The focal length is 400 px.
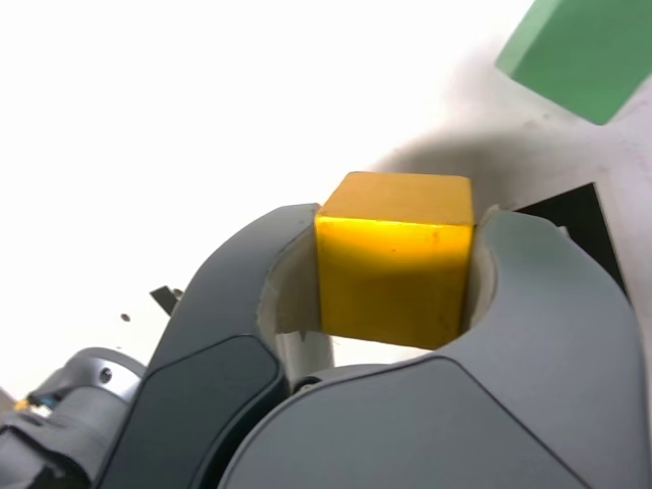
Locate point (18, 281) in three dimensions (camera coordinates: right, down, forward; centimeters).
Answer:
(-25.3, 3.0, 32.7)

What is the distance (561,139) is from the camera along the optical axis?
18.4 centimetres

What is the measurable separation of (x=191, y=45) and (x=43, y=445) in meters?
0.284

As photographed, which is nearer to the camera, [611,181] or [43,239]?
[611,181]

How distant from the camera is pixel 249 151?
8.77 inches

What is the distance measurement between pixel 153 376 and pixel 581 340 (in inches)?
2.84

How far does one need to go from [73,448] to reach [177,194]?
0.210m

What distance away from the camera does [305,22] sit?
0.184 m

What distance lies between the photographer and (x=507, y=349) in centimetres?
6.3

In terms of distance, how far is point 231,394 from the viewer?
0.214 feet

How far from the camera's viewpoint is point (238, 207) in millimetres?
243

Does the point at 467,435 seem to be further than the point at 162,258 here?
No

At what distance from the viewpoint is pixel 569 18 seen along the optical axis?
0.432ft

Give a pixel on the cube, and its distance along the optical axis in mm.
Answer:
(395,257), 101 mm

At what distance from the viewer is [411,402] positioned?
0.188 feet

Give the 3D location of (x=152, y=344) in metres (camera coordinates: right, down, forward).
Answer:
(-0.142, 0.083, 0.329)

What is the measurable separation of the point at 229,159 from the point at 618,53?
0.181 metres

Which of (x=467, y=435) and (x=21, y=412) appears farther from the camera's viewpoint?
(x=21, y=412)
